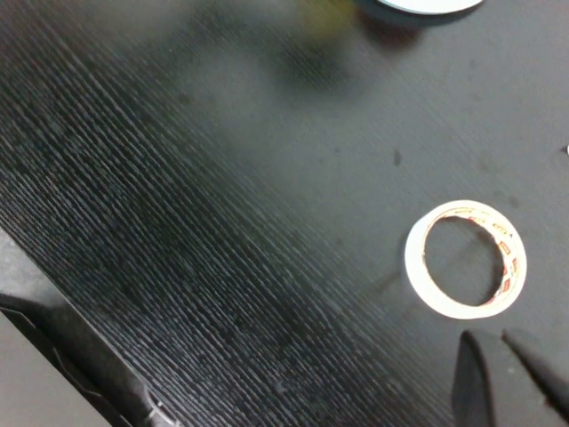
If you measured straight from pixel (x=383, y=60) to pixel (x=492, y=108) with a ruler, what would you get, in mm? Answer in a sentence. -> A string stretched from pixel (x=383, y=60) to pixel (x=492, y=108) would measure 104 mm.
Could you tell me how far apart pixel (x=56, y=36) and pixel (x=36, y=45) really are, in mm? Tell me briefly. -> The estimated distance from pixel (x=36, y=45) to pixel (x=56, y=36) is 17 mm.
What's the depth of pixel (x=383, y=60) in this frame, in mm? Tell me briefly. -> The image puts pixel (x=383, y=60) at a depth of 456 mm.
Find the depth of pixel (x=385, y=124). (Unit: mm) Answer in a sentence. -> Seen from the camera, pixel (x=385, y=124) lies at a depth of 442 mm.
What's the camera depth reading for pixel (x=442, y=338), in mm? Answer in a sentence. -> The estimated depth of pixel (x=442, y=338) from the camera is 411 mm.
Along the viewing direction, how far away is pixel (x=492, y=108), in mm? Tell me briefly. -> Judging by eye, pixel (x=492, y=108) is 468 mm from the camera.
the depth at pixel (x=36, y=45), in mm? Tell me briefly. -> Pixel (x=36, y=45) lies at roughly 402 mm from the camera.
